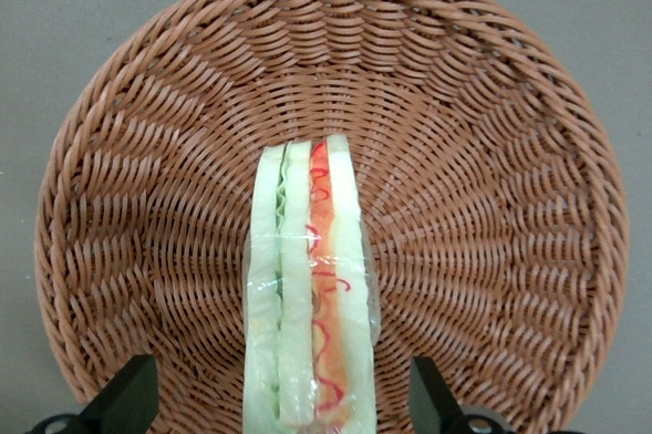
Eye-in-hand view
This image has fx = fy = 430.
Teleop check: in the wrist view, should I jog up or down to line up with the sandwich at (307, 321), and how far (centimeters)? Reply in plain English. In the eye-in-hand camera, the up/down gap between the gripper's aim and the sandwich at (307, 321) is 1.5 centimeters up.
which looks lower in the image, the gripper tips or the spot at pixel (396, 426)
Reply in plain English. The spot at pixel (396, 426) is lower in the image.
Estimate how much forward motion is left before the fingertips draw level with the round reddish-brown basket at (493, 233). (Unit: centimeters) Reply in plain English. Along the tool axis, the round reddish-brown basket at (493, 233) sits beyond the tool tip by 9.5 centimeters.
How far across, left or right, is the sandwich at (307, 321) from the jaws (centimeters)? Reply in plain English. I need to move sideways to line up with the sandwich at (307, 321), and the move is 0.8 centimeters right.
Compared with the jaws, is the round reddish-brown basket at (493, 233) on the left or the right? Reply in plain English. To center on the round reddish-brown basket at (493, 233), the arm must translate right.
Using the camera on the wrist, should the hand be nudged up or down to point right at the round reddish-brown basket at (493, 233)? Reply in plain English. For the jaws to point directly at the round reddish-brown basket at (493, 233), the camera frame direction is up.
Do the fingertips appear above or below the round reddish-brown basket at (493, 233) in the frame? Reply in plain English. The fingertips appear below the round reddish-brown basket at (493, 233) in the frame.
